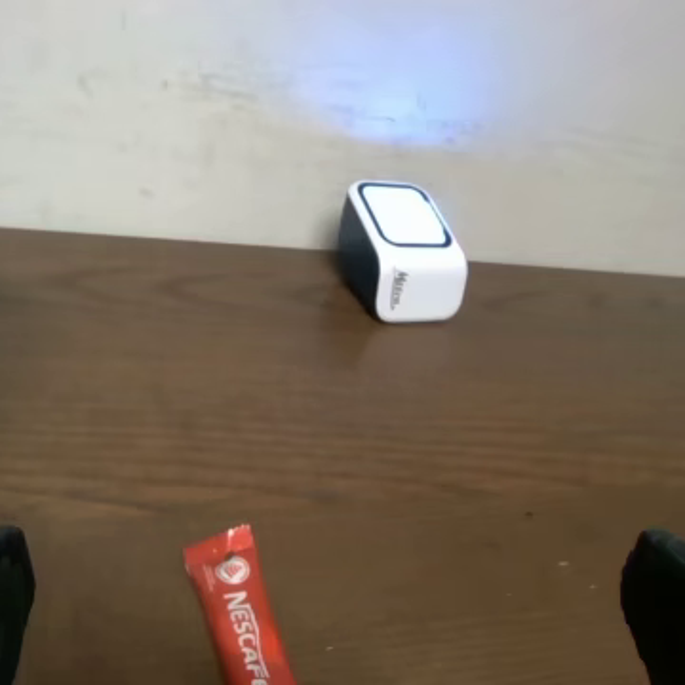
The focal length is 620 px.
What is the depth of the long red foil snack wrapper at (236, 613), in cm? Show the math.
Actual size ≈ 2.6 cm
Opposite edges: (207, 621), (266, 605)
Apparent size = √((266 - 207)² + (621 - 605)²) = 61 px
Distance = focal length × actual size / apparent size = 620 × 2.6 / 61 = 26.4 cm
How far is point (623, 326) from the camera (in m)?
0.629
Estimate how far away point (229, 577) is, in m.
0.278
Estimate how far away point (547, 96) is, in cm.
61.4
